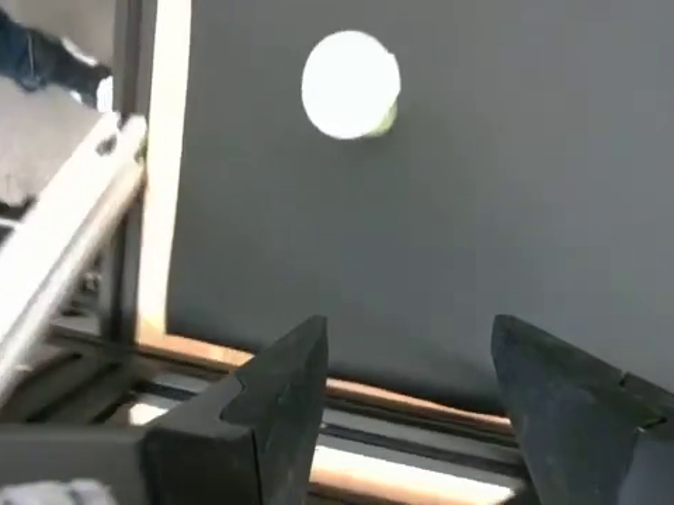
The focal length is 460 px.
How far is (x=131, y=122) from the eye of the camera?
8.04 inches

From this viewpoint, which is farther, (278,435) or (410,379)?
(410,379)

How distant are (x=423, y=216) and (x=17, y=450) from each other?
6.64 inches

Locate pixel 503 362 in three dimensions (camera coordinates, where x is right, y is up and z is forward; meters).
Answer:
(0.036, -0.024, 0.096)

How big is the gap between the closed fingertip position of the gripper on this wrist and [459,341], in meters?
0.099

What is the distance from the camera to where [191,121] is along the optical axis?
0.201 m

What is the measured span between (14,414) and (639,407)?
189 millimetres

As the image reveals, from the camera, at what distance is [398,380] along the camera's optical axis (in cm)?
20.6

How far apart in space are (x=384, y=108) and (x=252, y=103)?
0.277 feet

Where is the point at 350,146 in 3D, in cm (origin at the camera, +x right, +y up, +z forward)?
(0.6, 4.4, 19.1)

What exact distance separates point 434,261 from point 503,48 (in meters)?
0.089

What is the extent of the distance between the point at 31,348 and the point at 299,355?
13.7 centimetres

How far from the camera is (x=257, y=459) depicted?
59 millimetres

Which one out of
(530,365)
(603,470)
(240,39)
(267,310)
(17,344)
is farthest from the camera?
(267,310)

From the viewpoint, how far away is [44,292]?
17.0 centimetres

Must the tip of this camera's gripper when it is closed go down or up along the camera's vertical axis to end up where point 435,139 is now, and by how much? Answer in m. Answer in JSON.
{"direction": "up", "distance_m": 0.065}

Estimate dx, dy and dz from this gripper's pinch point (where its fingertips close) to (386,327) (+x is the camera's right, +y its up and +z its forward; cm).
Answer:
(0.5, -1.5, 9.4)

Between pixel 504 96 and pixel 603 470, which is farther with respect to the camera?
pixel 504 96

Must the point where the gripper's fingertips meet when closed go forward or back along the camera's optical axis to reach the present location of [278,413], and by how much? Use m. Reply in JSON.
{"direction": "back", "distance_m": 0.042}

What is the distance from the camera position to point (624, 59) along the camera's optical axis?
0.542ft

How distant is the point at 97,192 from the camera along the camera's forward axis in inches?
7.40

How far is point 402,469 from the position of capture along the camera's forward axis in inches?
8.04

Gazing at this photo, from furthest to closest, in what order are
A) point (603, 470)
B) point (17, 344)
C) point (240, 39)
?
point (240, 39) → point (17, 344) → point (603, 470)

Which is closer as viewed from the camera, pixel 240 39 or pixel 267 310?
pixel 240 39

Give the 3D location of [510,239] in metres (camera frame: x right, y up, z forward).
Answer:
(0.073, 0.006, 0.185)

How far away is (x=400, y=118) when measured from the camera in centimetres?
18.5

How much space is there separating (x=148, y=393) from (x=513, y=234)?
0.177 metres
